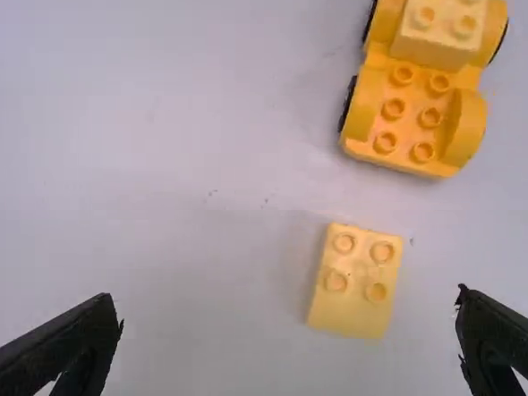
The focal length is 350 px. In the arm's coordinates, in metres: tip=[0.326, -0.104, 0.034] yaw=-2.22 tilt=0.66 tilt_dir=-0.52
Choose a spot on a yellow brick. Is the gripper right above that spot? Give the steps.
Yellow brick: pixel (357, 280)
Where the gripper would land: (302, 288)
Gap right in the image ≈ 0.024 m
Gap up in the image ≈ 0.005 m
Image right, in the arm's axes = (cos(yaw), sin(yaw)) = (cos(-2.22), sin(-2.22)) = (-0.605, -0.797)
Image up, in the arm's axes = (-sin(yaw), cos(yaw)) = (0.797, -0.605)
Move = gap right · image right + gap up · image up = 0.024 · (-0.605, -0.797) + 0.005 · (0.797, -0.605) = (-0.011, -0.022) m
Goal = tip + move = (0.326, -0.104) + (-0.011, -0.022) = (0.315, -0.126) m
Distance to move = √((-0.011)² + (-0.022)²) = 0.025 m
Lined up (within 0.02 m)? 0.025 ≥ 0.02, so no
